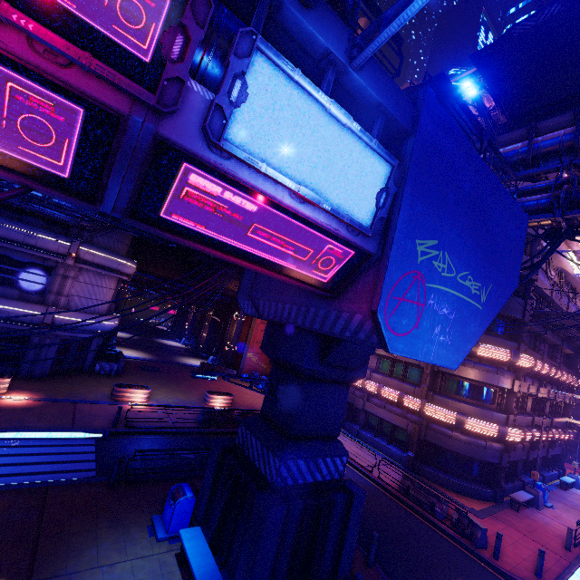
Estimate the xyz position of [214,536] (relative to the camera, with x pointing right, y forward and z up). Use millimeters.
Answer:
(-2285, 8758, -7430)

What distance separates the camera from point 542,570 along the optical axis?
39.1 feet

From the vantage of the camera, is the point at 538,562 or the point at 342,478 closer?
the point at 342,478

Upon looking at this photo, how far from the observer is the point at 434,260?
7230mm

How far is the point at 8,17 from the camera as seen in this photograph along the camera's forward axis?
2.75 metres

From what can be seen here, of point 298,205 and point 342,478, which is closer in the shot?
point 298,205

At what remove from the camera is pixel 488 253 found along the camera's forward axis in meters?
8.95

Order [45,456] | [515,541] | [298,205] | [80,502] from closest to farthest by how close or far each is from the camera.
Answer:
[298,205] → [80,502] → [45,456] → [515,541]

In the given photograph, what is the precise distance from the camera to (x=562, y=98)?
11672 millimetres

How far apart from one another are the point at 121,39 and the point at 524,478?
104 feet

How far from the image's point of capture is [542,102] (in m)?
12.1

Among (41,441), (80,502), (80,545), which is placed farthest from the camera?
(41,441)

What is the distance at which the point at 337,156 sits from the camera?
5.09 m

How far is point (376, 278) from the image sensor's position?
6.36m

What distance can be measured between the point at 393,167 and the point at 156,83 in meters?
4.32

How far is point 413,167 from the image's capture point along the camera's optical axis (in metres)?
6.56

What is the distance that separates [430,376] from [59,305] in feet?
84.7

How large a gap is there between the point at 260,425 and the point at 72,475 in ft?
25.6

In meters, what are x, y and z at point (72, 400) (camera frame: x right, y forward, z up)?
(-12.76, 17.05, -6.47)

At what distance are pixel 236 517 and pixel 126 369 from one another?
21826 millimetres

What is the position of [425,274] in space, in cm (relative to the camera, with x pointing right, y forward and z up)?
(328, 703, 38)

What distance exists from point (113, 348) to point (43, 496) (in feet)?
78.9
